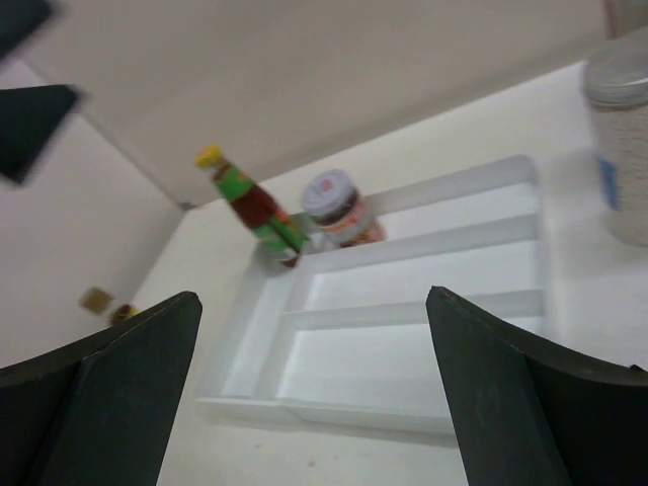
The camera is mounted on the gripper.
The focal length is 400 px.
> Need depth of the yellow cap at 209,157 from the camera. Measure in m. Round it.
Approximately 0.44 m.
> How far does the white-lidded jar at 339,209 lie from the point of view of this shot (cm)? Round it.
Approximately 42 cm.
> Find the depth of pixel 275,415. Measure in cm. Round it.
Approximately 38 cm.
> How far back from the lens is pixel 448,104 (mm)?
Approximately 618 mm.
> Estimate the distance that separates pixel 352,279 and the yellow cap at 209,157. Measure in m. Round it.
Approximately 0.21 m.
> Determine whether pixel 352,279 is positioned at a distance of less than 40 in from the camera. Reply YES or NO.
YES.
